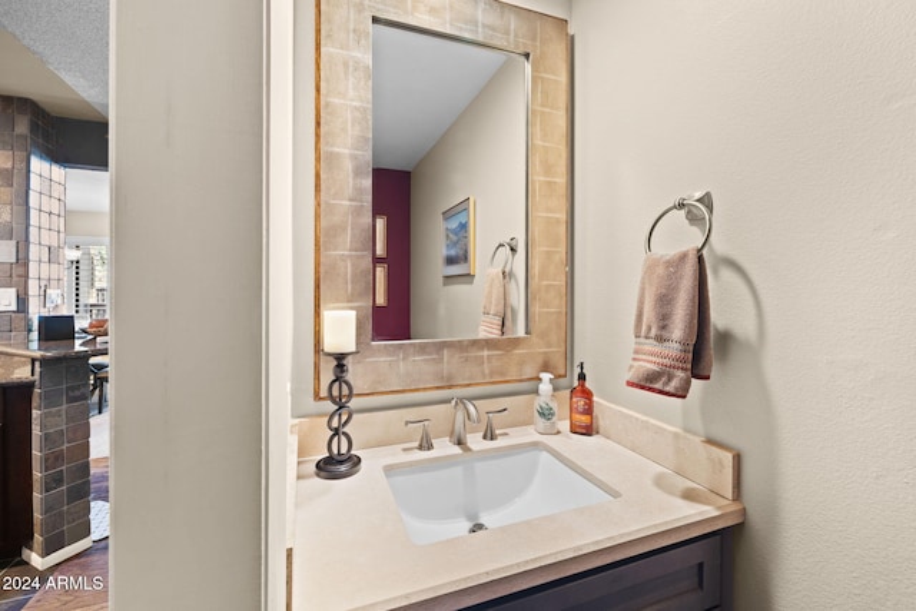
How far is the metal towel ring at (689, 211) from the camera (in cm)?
90.6
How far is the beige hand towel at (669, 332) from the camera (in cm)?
85.6
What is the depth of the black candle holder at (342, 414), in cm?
98.2
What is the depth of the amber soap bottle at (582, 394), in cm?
121.4
